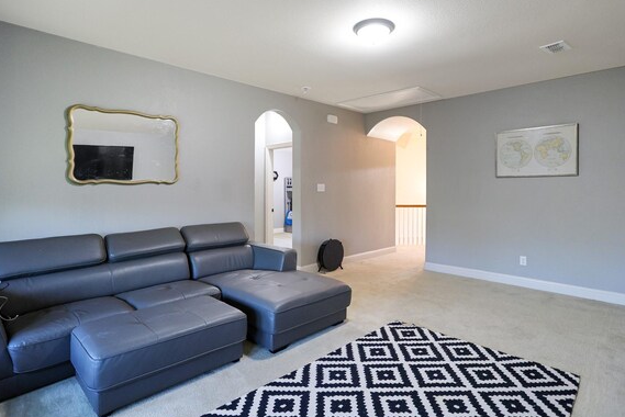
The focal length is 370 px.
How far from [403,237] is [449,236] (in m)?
2.66

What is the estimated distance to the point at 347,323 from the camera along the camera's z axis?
3270 millimetres

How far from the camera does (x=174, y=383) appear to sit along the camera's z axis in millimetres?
2207

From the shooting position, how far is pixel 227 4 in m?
2.45

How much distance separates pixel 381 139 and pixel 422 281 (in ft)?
8.95

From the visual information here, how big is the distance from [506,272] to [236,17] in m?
4.21

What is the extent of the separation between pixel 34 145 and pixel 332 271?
145 inches

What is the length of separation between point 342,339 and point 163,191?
2.22m

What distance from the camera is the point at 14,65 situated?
9.07ft

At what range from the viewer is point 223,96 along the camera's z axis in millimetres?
4088

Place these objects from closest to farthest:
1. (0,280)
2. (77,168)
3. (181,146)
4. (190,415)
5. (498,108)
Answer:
1. (190,415)
2. (0,280)
3. (77,168)
4. (181,146)
5. (498,108)

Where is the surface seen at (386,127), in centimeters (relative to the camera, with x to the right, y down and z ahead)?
(122, -134, 611)

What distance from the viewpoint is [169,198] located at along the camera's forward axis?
3.66m

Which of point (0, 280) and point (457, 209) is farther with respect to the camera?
point (457, 209)

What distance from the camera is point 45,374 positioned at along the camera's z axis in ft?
7.16

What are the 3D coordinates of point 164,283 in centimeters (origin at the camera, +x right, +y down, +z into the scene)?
(-129, 65, 317)

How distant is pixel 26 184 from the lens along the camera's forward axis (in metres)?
2.84

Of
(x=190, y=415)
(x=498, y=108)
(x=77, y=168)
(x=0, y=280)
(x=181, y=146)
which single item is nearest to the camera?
(x=190, y=415)

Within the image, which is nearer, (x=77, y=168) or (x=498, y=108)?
(x=77, y=168)

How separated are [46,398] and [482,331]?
10.2 ft

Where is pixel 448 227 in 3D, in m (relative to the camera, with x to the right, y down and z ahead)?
(1.91, 0.27, 5.15)

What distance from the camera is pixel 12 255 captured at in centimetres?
252

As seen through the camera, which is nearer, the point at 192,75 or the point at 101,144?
the point at 101,144
